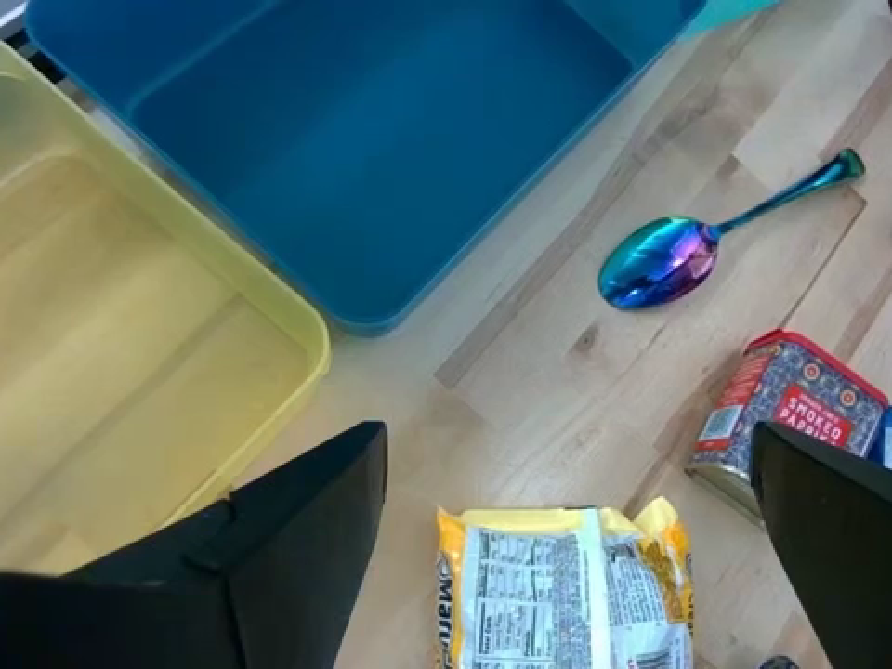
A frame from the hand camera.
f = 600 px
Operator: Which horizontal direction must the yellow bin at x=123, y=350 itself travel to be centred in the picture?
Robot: Right
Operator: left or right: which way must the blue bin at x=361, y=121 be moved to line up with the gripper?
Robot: Right
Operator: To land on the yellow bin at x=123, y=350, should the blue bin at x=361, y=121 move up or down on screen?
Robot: Down
